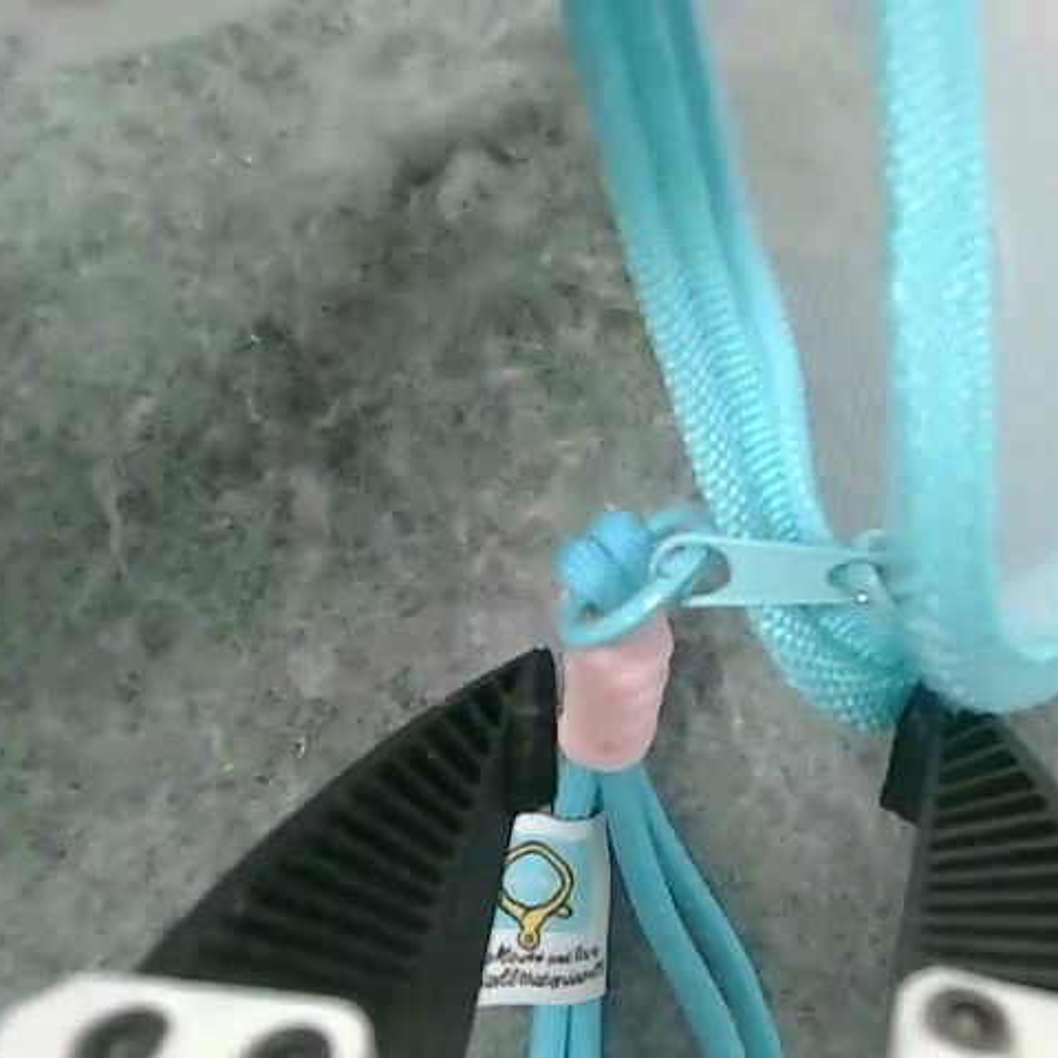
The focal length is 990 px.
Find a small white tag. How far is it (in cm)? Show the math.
Position in the image: (545, 959)
Endpoints: (541, 1003), (553, 818)
Size in pixels = √((553 - 541)² + (1003 - 818)²) = 185 px
Real size ≈ 2.7 cm
Depth = focal length · real size / size in pixels = 990 · 2.7 / 185 = 14.4 cm
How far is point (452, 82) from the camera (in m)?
0.167
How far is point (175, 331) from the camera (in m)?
0.154
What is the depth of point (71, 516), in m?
0.148
